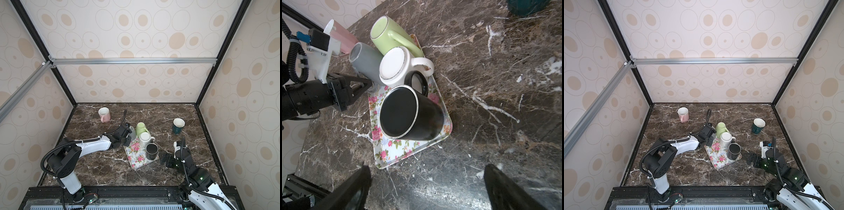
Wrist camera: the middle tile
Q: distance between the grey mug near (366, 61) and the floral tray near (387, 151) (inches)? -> 8.4 in
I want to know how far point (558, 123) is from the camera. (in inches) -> 6.0 in
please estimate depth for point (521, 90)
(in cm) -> 18.4 cm
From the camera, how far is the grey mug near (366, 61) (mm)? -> 298 mm
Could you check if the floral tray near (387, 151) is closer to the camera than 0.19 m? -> No
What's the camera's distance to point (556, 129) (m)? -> 0.151 m
